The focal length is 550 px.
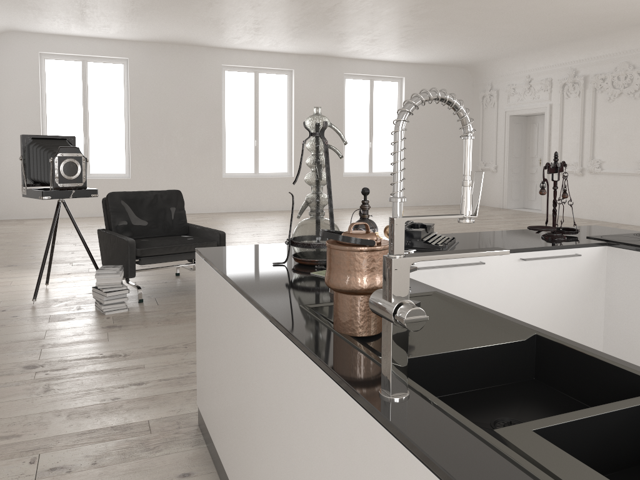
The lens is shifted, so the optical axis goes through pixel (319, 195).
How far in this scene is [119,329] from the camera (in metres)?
4.24

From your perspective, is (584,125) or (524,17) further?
(584,125)

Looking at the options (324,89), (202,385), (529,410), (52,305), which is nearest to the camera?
(529,410)

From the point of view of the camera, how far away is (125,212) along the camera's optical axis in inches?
220

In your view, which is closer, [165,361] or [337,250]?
[337,250]

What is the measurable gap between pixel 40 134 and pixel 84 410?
1003 centimetres

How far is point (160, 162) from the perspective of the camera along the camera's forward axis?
12446 millimetres

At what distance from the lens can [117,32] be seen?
36.9 ft

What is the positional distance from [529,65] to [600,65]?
204 centimetres

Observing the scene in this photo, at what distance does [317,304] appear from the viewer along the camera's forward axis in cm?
167

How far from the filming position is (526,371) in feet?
4.60

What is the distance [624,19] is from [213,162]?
8.81 m

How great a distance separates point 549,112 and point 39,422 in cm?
1263

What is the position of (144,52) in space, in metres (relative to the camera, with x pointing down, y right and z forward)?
(-3.16, -3.87, 12.16)

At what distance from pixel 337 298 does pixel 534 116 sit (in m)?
14.1

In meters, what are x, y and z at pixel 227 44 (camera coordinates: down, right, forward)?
(-3.38, -2.08, 12.37)

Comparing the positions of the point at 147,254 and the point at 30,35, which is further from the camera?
the point at 30,35

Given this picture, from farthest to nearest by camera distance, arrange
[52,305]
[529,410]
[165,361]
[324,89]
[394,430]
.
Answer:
1. [324,89]
2. [52,305]
3. [165,361]
4. [529,410]
5. [394,430]

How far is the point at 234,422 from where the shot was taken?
201cm

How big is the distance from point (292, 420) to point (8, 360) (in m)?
2.97

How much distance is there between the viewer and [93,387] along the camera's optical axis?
3.19 metres

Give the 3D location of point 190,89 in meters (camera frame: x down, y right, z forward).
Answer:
(-2.42, -2.94, 12.60)

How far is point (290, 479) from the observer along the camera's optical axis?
56.4 inches
